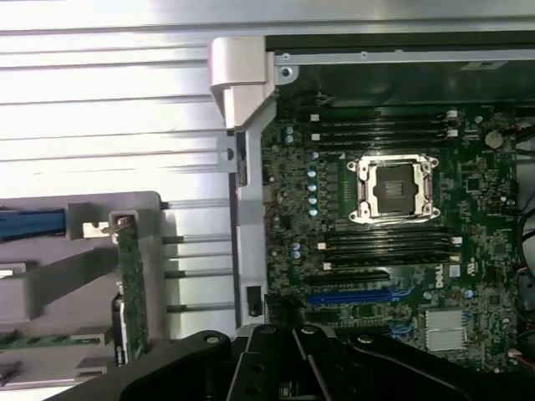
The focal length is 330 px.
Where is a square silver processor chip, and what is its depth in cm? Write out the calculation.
Pixel: (394, 183)
Endpoints: (357, 190), (431, 187)
Span in pixels = sqrt((431 - 357)^2 + (190 - 187)^2) = 74 px
Actual span ≈ 8.3 cm
Distance = focal length * actual span / span in pixels = 330 * 8.3 / 74 = 37.0 cm
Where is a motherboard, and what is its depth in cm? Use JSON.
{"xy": [389, 200], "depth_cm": 36.0}
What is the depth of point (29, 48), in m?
0.366
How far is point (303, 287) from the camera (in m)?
0.364
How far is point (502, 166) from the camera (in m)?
0.366
